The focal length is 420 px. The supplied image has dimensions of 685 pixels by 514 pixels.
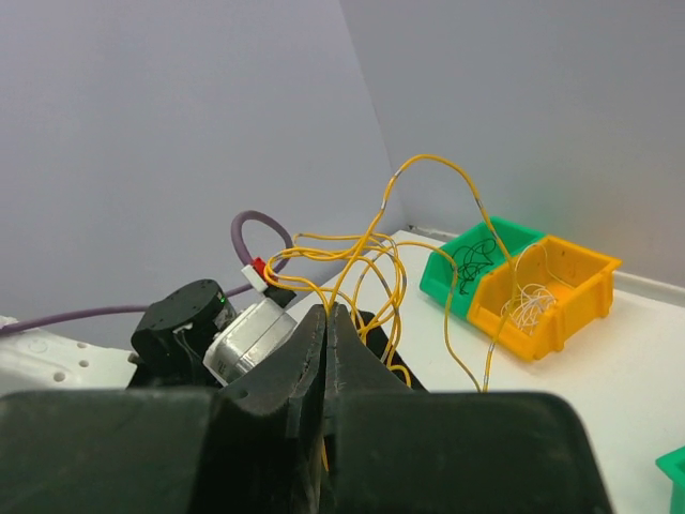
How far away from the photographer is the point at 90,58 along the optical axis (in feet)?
1.937

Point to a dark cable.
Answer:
(471, 252)

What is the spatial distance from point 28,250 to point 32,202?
0.226 ft

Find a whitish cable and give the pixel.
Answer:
(530, 301)

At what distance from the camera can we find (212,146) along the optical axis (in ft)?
2.352

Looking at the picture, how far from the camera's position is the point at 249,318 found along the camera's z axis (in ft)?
0.754

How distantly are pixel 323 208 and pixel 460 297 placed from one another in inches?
14.14

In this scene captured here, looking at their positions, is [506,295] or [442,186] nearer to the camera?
[506,295]

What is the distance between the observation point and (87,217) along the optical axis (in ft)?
2.091

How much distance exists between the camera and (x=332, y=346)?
10.2 cm

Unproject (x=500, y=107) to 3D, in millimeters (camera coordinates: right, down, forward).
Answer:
(246, -241, 664)

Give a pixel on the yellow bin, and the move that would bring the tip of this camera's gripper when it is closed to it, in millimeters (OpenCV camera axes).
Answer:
(507, 329), offset (224, 73, 415)

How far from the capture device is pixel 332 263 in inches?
36.08

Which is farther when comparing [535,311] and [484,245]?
[484,245]

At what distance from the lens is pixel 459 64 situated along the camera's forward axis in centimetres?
67.8

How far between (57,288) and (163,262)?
0.157 meters

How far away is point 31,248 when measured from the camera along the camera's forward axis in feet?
1.992

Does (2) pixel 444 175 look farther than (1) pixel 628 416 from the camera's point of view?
Yes

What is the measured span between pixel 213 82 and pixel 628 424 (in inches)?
29.22

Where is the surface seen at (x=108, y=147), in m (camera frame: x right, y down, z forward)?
(-0.355, -0.169, 0.630)
